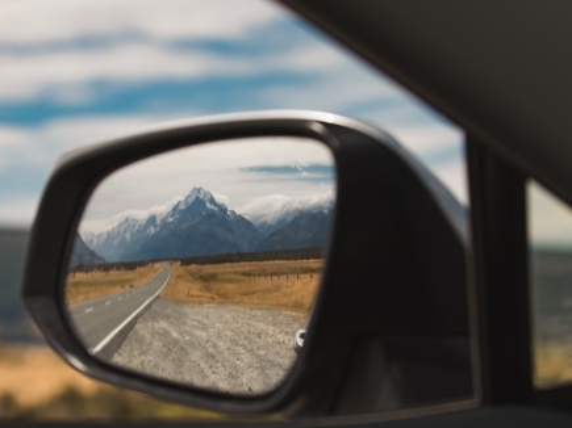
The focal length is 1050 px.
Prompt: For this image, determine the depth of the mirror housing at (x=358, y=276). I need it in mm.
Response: 594 mm from the camera.

